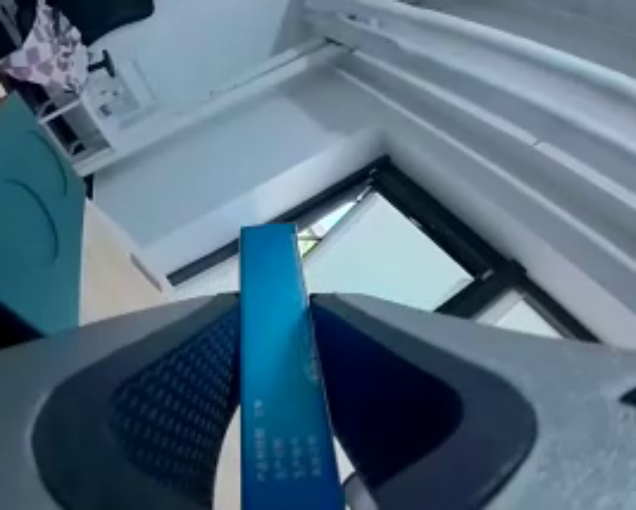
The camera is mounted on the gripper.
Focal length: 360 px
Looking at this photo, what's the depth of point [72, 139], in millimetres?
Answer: Its depth is about 2058 mm.
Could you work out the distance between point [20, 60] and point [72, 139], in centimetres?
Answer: 99.1 cm or so.
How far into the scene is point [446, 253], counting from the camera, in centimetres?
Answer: Estimated at 183.1 cm.
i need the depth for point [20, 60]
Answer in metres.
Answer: Around 1.130 m.
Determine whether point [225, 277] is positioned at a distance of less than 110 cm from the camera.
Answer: No
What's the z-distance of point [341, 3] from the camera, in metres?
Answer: It's about 1.750 m away.
